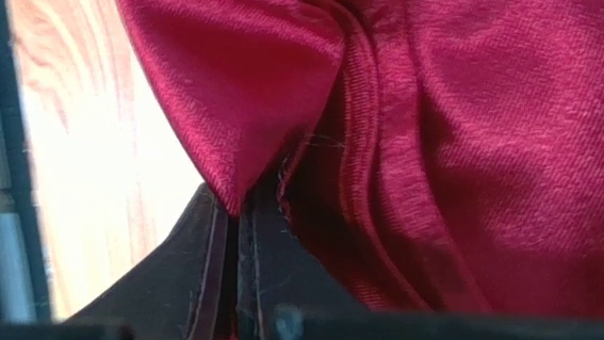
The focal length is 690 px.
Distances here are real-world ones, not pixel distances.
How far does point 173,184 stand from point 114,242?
0.031 m

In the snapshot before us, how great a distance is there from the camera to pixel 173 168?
0.554ft

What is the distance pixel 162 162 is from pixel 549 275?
9.2 centimetres

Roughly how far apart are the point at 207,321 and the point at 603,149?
0.069 m

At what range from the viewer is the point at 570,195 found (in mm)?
116

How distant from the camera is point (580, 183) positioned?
0.378 ft

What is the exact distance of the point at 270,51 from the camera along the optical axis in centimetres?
12.1

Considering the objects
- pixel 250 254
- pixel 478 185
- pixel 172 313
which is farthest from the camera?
pixel 478 185

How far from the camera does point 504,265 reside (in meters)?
0.125

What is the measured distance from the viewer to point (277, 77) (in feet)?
0.402

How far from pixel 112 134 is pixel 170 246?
81 millimetres

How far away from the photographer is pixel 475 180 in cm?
12.3

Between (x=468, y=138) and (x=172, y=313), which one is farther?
(x=468, y=138)

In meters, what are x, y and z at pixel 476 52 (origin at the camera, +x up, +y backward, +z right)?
(0.020, -0.118, 0.029)

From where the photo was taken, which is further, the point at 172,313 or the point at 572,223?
the point at 572,223

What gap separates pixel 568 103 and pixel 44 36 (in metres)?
0.135

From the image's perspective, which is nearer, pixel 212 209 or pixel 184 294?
pixel 184 294

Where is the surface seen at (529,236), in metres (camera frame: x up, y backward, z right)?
(-0.011, -0.122, 0.038)

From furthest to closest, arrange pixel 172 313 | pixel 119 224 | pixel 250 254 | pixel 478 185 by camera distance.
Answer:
1. pixel 119 224
2. pixel 478 185
3. pixel 250 254
4. pixel 172 313

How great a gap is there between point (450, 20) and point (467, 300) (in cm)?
5.0

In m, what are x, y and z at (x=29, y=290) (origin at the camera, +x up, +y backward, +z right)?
(-0.043, -0.242, -0.098)

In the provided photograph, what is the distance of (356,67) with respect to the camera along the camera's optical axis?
0.126m

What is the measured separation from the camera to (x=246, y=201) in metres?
0.126
